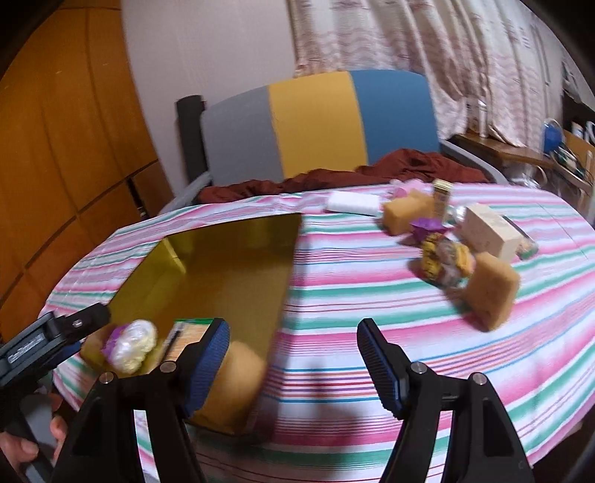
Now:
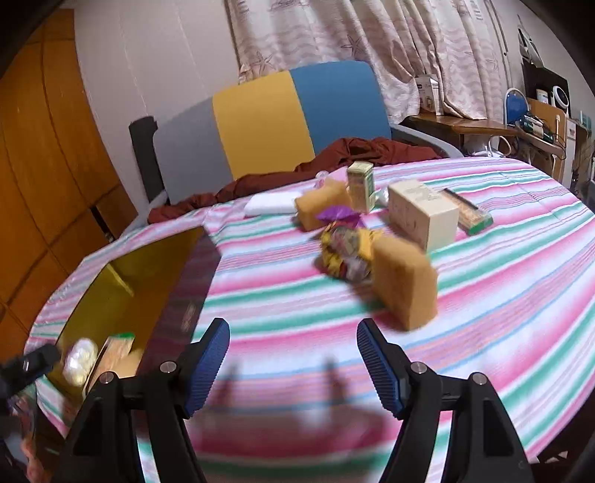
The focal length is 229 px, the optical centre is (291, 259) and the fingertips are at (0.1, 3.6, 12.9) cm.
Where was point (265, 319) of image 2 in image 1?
[372, 313]
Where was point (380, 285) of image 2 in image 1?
[472, 291]
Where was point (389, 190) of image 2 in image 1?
[468, 210]
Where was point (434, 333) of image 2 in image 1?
[504, 335]
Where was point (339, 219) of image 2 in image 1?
[432, 230]
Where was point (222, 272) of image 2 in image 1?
[316, 264]
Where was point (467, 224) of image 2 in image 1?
[520, 250]
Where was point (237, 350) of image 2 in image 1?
[345, 341]
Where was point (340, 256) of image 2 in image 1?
[440, 264]
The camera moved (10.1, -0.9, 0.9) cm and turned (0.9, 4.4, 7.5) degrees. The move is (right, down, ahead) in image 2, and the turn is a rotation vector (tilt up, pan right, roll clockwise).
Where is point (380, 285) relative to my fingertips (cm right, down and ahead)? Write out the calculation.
In image 1: (472, 291)
Lens distortion: too large to triangulate
Estimated depth: about 18.6 cm
Right of the camera: about 7.7 cm
Down from the camera: about 2.2 cm
Offset = (right, down, depth) - fingertips = (7.7, 2.2, 18.6) - (0.1, 3.6, 12.9) = (7.6, -1.4, 5.7) cm
Is that point where the fingertips would close? no
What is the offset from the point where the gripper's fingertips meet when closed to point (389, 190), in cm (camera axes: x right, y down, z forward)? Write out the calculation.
In image 1: (468, 210)
Lens distortion: too large to triangulate
Estimated depth: about 27.6 cm
Right of the camera: about 13.1 cm
Down from the camera: about -9.3 cm
Offset = (right, down, depth) - fingertips = (13.1, -9.3, 27.6) - (0.1, 3.6, 12.9) = (13.0, -12.9, 14.7) cm
Is that point where the fingertips would close? no
